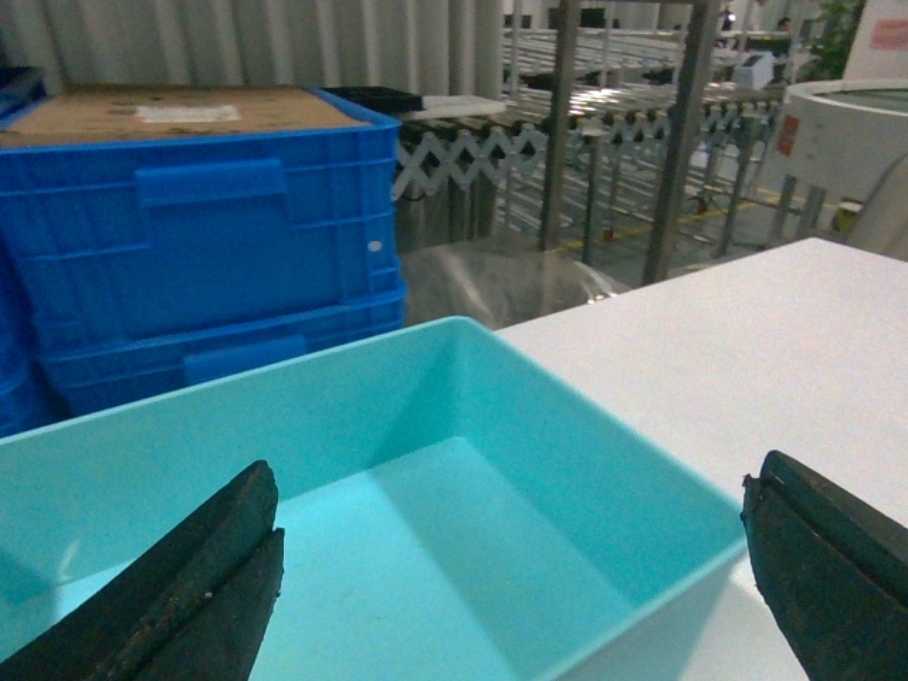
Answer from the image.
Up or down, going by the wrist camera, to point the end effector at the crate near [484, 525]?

The gripper should go down.

